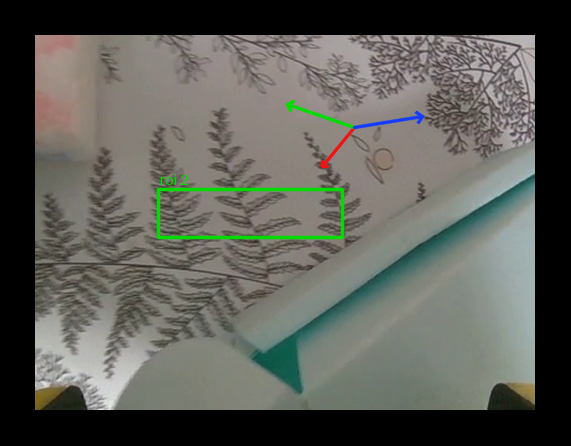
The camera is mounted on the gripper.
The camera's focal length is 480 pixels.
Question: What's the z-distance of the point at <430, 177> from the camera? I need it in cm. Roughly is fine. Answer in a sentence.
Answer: The point at <430, 177> has a depth from the camera of 17 centimetres.

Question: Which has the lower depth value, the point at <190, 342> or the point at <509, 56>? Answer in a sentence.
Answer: Comparing the point at <190, 342> and the point at <509, 56>, the smaller distance from the camera belongs to the point at <190, 342>.

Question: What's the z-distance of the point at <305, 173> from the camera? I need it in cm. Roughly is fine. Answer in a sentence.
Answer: The point at <305, 173> sits 16 centimetres from the camera.

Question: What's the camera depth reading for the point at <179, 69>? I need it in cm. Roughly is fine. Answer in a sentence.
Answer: Looking through the camera, the point at <179, 69> is about 15 centimetres away.

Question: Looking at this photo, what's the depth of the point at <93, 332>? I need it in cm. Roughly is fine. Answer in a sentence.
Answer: The point at <93, 332> is at a depth of 14 centimetres.

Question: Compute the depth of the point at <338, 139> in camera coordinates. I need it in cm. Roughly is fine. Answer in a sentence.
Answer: The z-distance from the camera to the point at <338, 139> is 16 centimetres.

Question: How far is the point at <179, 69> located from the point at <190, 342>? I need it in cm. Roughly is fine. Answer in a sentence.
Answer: The point at <190, 342> lies at a distance from the point at <179, 69> of about 8 centimetres.

